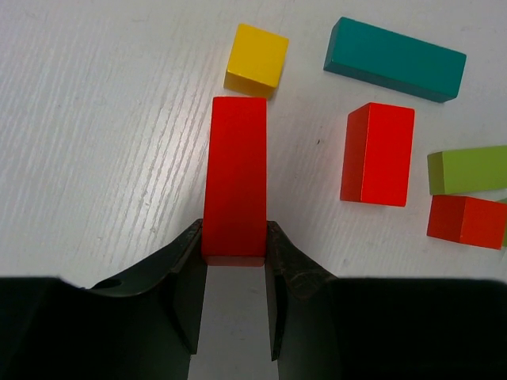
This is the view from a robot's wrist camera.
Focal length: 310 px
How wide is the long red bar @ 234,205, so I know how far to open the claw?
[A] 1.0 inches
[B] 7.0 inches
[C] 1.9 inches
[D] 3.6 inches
A
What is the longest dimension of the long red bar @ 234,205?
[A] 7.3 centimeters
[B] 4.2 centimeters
A
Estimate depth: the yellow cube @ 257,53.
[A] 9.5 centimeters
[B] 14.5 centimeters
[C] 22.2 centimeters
B
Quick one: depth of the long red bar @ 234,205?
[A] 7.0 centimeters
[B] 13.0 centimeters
B
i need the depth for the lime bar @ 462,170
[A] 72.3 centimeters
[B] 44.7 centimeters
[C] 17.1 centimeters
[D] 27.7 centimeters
C
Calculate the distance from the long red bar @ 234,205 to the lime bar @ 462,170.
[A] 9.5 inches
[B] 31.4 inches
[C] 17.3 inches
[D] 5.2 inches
D
